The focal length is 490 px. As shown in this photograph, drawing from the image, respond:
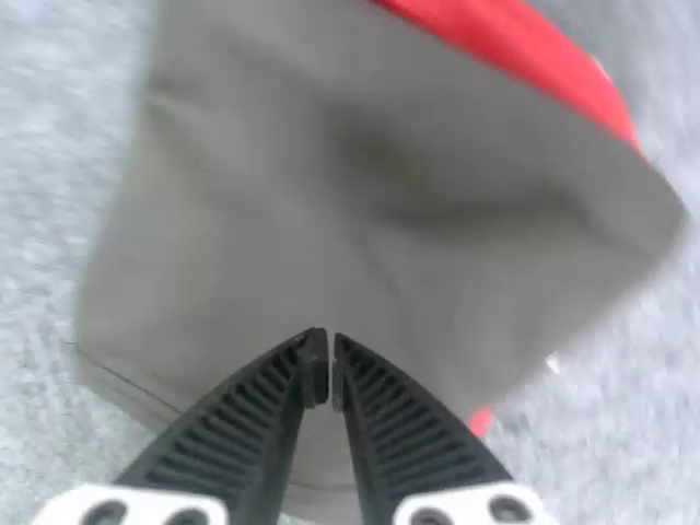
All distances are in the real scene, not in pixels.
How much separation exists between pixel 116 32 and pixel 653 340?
279 mm

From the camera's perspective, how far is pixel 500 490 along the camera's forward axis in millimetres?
76

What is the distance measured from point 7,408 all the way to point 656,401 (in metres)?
0.322

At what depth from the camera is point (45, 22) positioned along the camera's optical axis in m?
0.188

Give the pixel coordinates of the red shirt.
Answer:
(514,55)

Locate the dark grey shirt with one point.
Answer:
(383, 197)

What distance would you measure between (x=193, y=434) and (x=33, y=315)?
0.174 m

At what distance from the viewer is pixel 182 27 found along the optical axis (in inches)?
7.32

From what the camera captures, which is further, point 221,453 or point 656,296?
point 656,296

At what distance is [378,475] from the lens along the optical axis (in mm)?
85

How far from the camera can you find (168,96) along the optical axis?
194 millimetres

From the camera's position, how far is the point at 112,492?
72 mm

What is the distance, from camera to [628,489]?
27.2 cm

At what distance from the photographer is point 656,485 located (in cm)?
27.3

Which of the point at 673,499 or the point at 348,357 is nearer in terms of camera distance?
the point at 348,357

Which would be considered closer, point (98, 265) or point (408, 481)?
point (408, 481)

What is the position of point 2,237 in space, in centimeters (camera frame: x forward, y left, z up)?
(21.1, 15.4, 1.1)

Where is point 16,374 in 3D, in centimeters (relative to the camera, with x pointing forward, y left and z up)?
(22.7, 15.9, -5.1)
